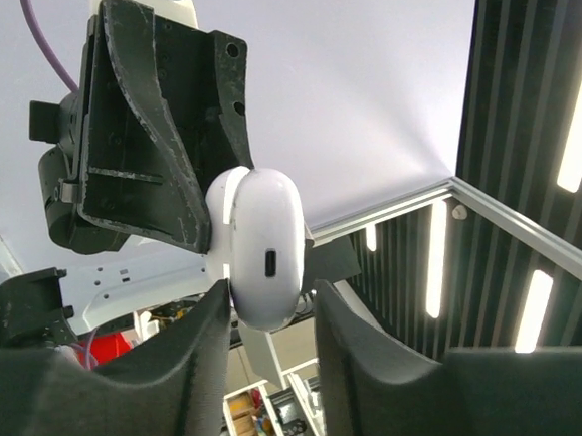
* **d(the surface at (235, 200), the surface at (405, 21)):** 790 mm
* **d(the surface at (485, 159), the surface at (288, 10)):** 2623 mm
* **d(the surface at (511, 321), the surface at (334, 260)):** 2540 mm
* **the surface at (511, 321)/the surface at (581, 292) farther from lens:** The surface at (511, 321)
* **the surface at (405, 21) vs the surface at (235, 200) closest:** The surface at (235, 200)
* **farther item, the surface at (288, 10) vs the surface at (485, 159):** The surface at (485, 159)
